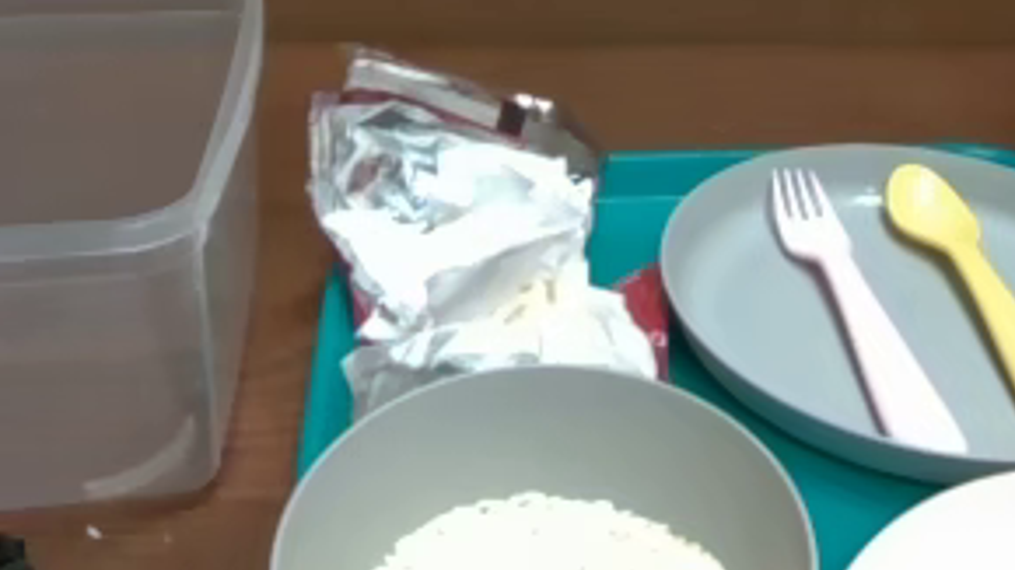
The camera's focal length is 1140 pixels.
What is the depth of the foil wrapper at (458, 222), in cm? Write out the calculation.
Real size ~ 8.6 cm
Edge pixels: (338, 246), (592, 196)
Apparent size = sqrt((592 - 338)**2 + (246 - 196)**2) = 259 px
Depth = focal length * real size / apparent size = 1140 * 8.6 / 259 = 37.9 cm
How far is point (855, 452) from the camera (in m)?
0.332
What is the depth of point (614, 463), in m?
0.302
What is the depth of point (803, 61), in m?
0.609
